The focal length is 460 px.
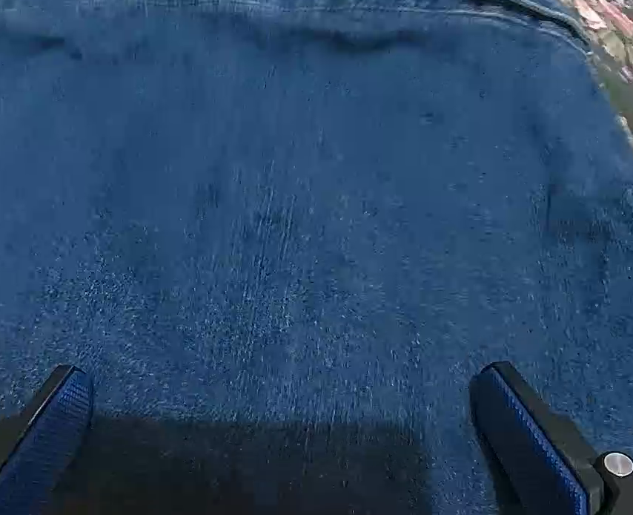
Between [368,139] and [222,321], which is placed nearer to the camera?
[222,321]

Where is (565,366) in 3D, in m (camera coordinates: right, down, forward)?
(0.081, 0.036, 0.129)

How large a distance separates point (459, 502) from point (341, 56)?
16.3cm

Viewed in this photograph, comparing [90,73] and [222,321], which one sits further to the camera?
[90,73]

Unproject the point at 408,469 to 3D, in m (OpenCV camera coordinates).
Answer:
(0.025, 0.056, 0.110)

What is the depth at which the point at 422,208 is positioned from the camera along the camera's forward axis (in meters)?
0.148

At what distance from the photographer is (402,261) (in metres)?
0.138

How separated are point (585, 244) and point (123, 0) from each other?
0.230m

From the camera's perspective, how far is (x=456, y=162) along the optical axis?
0.514ft

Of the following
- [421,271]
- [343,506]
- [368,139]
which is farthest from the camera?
[368,139]

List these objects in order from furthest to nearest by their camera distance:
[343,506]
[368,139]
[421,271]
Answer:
1. [368,139]
2. [421,271]
3. [343,506]

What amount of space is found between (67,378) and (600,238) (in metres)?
0.179

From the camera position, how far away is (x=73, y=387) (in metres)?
0.096

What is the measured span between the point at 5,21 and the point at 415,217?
0.768ft

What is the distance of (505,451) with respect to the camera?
0.094m

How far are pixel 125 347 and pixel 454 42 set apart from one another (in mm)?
167

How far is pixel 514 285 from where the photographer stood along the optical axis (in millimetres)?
139

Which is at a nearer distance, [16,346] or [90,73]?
[16,346]

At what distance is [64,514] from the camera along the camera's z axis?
0.104 metres

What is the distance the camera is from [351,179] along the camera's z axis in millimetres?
150

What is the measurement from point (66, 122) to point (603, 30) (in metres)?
0.391

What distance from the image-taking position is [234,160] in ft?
0.492

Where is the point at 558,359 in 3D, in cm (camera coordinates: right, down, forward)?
(7.8, 3.3, 13.0)
